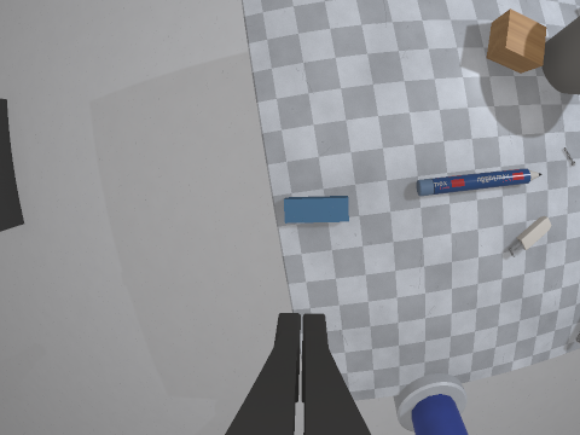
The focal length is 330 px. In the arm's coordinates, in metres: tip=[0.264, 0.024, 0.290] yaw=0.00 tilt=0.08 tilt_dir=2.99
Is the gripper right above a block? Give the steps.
Block: at (317, 209)
Spot straight below the gripper: (320, 218)
Gap right in the picture ≈ -0.003 m
Gap up in the picture ≈ 0.008 m
Picture right, in the arm's axes = (cos(yaw), sin(yaw)) = (cos(0.00), sin(0.00)) = (1.000, 0.000)
Picture up, in the arm's axes = (-sin(yaw), cos(yaw)) = (0.000, 1.000)
Move = gap right × picture right + gap up × picture up = -0.003 × (1.000, 0.000) + 0.008 × (0.000, 1.000) = (-0.003, 0.008) m
Goal = tip + move = (0.264, 0.024) + (-0.003, 0.008) = (0.261, 0.032) m
Distance to move = √((-0.003)² + 0.008²) = 0.009 m
Lined up (within 0.02 m)? 0.009 < 0.02, so yes
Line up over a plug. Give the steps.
Plug: at (529, 236)
Spot straight below the gripper: (320, 218)
Gap right in the picture ≈ 0.221 m
Gap up in the picture ≈ -0.011 m
Picture right, in the arm's axes = (cos(yaw), sin(yaw)) = (cos(0.00), sin(0.00)) = (1.000, 0.000)
Picture up, in the arm's axes = (-sin(yaw), cos(yaw)) = (0.000, 1.000)
Move = gap right × picture right + gap up × picture up = 0.221 × (1.000, 0.000) + (-0.011) × (0.000, 1.000) = (0.221, -0.011) m
Goal = tip + move = (0.264, 0.024) + (0.221, -0.011) = (0.485, 0.013) m
Distance to move = √(0.221² + (-0.011)²) = 0.221 m
Already lined up (within 0.02 m)? 0.221 ≥ 0.02, so no
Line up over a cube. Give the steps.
Cube: at (516, 42)
Spot straight below the gripper: (320, 218)
Gap right in the picture ≈ 0.174 m
Gap up in the picture ≈ 0.173 m
Picture right, in the arm's axes = (cos(yaw), sin(yaw)) = (cos(0.00), sin(0.00)) = (1.000, 0.000)
Picture up, in the arm's axes = (-sin(yaw), cos(yaw)) = (0.000, 1.000)
Move = gap right × picture right + gap up × picture up = 0.174 × (1.000, 0.000) + 0.173 × (0.000, 1.000) = (0.174, 0.173) m
Goal = tip + move = (0.264, 0.024) + (0.174, 0.173) = (0.438, 0.197) m
Distance to move = √(0.174² + 0.173²) = 0.245 m
Already lined up (within 0.02 m)? 0.245 ≥ 0.02, so no
